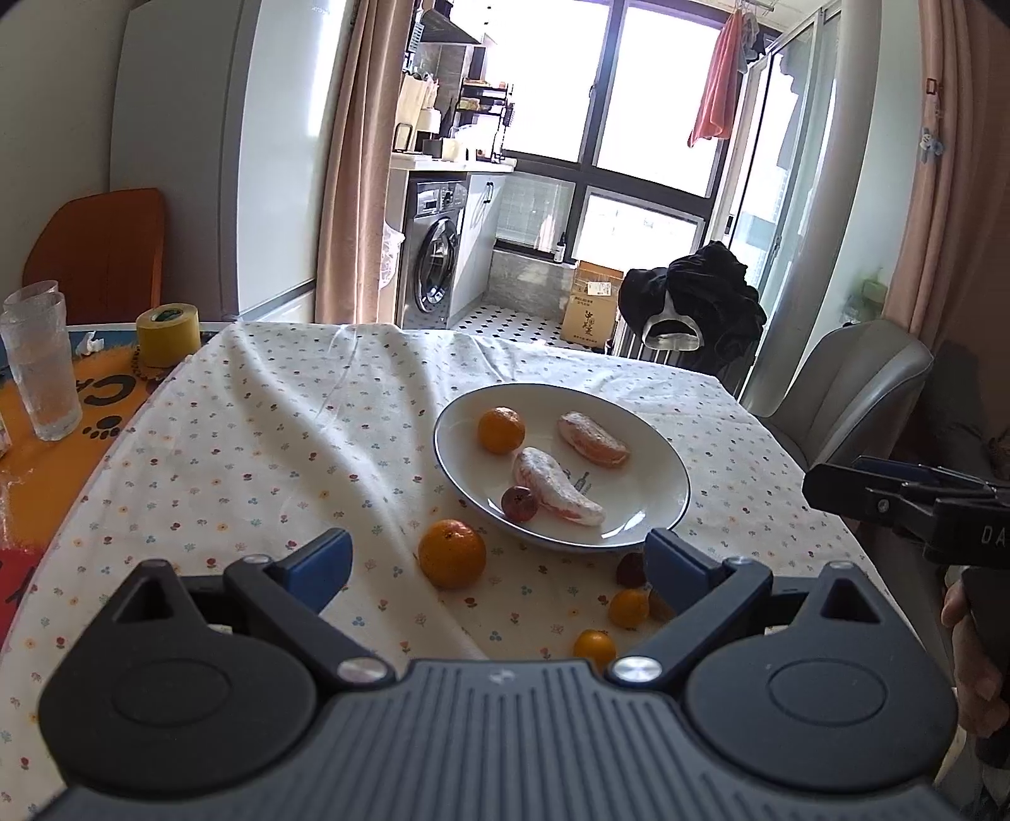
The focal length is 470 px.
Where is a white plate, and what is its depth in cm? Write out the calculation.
Location: (657, 471)
Endpoints: (433, 427), (686, 508)
Size in pixels = √((686 - 433)² + (508 - 427)²) = 266 px
Actual size ≈ 20.6 cm
Depth = focal length × actual size / size in pixels = 470 × 20.6 / 266 = 36.4 cm
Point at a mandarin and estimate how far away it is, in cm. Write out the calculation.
Location: (452, 553)
Endpoints: (428, 528), (475, 582)
Size in pixels = √((475 - 428)² + (582 - 528)²) = 72 px
Actual size ≈ 4.5 cm
Depth = focal length × actual size / size in pixels = 470 × 4.5 / 72 = 29.4 cm
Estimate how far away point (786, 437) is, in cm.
120.4
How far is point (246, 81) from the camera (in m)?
0.66
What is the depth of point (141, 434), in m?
0.32
